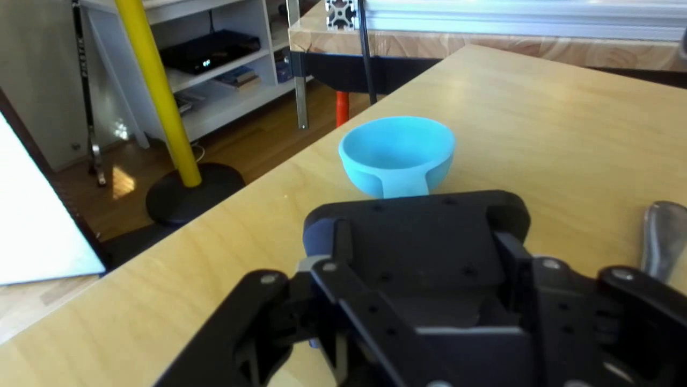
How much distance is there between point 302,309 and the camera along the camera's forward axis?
0.115 m

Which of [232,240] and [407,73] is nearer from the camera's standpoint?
[232,240]

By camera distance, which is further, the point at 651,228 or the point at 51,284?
the point at 51,284

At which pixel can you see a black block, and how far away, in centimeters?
(413, 236), 15.6 centimeters

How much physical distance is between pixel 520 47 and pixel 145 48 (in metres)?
1.003

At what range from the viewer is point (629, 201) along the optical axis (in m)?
0.258

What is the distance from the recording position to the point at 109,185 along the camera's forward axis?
150.1cm

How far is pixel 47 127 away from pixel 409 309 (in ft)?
5.901

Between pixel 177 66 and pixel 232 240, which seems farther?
pixel 177 66

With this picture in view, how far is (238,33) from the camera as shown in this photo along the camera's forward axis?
1.709 meters

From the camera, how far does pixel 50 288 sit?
118.3 centimetres

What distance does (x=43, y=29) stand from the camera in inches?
53.50

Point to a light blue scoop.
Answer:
(397, 148)

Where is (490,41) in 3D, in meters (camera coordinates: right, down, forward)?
(0.177, -0.189, 0.482)

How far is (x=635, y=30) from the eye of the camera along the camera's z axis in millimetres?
446

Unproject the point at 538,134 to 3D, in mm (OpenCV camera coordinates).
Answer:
(158, -51, 323)

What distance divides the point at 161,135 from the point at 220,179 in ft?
1.303

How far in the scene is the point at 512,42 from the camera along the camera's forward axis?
477mm

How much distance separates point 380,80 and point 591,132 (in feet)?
0.971
